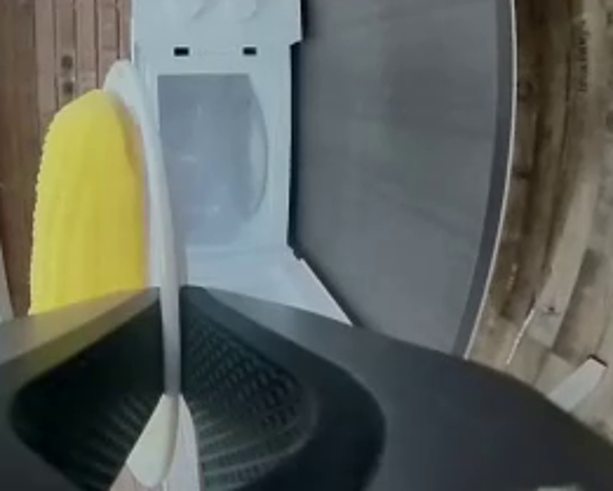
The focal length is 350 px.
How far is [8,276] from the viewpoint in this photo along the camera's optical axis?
837 millimetres

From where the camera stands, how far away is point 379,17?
12.97 inches

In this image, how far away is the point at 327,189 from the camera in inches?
19.29

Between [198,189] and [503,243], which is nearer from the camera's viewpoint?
[503,243]

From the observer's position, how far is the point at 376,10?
328 millimetres

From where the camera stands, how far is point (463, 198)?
30.5 centimetres

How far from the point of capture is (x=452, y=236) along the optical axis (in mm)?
325

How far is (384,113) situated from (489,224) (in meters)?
0.153

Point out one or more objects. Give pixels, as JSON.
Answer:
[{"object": "plate", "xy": [158, 231]}, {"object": "corn", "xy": [88, 207]}]

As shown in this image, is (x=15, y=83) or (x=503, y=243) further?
(x=15, y=83)

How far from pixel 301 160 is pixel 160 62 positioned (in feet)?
0.841

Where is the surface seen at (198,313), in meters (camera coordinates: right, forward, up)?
(-0.029, 0.100, -0.020)

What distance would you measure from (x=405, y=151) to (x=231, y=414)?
30.7cm

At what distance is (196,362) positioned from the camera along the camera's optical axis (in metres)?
0.108

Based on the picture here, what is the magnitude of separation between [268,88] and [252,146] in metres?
0.132

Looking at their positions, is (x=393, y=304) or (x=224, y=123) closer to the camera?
(x=393, y=304)

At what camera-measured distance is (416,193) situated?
1.154 ft

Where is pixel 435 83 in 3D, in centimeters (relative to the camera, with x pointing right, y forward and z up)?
(11.9, 29.7, 13.1)
